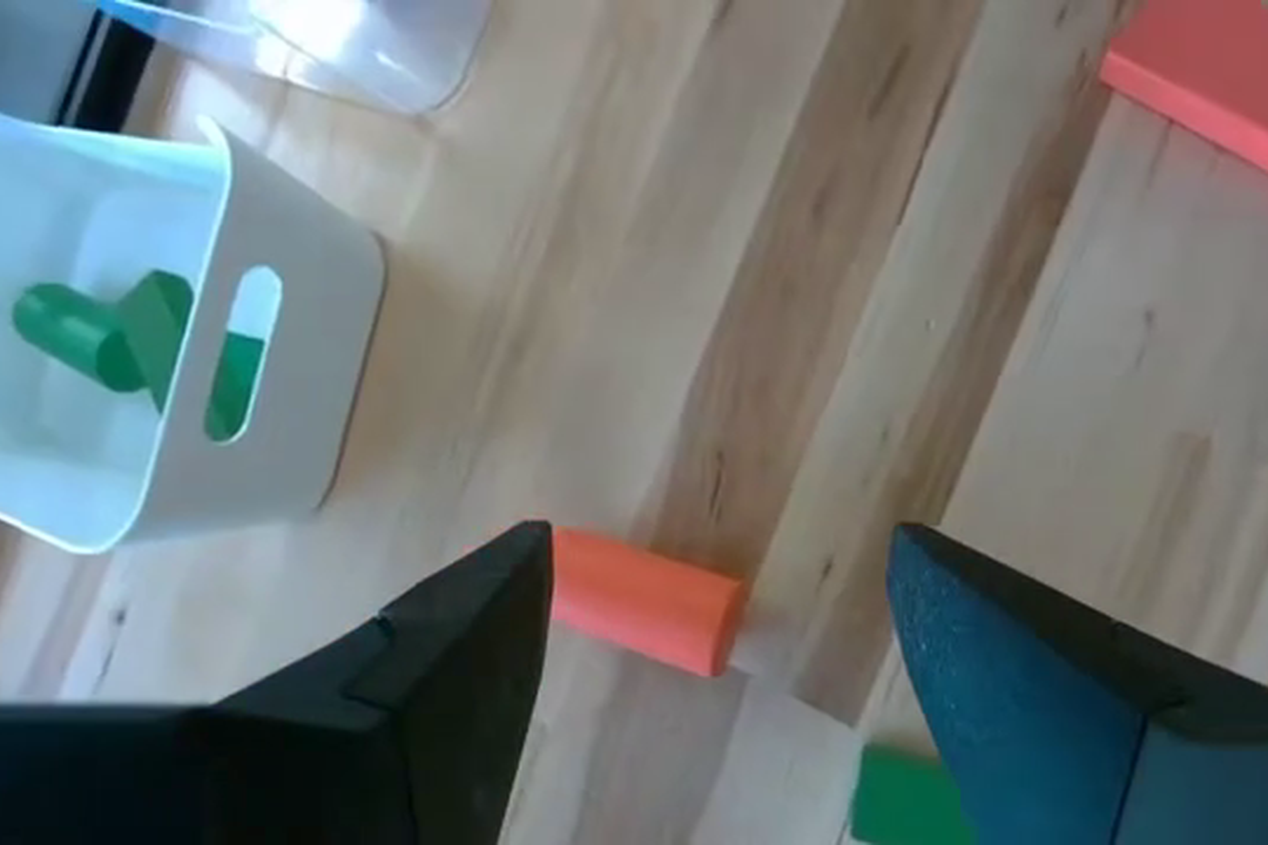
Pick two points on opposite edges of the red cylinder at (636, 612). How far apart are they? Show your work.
Actual size ≈ 3.0 cm
Edges: (624, 649), (656, 553)
Apparent size = √((656 - 624)² + (649 - 553)²) = 101 px
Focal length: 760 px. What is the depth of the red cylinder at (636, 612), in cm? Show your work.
Distance from the camera = focal length · actual size / apparent size = 760 · 3.0 / 101 = 22.6 cm
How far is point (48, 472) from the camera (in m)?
0.308
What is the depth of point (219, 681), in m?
0.307
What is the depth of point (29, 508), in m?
0.254
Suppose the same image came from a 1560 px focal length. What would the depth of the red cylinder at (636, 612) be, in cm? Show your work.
Distance from the camera = focal length · actual size / apparent size = 1560 · 3.0 / 101 = 46.3 cm
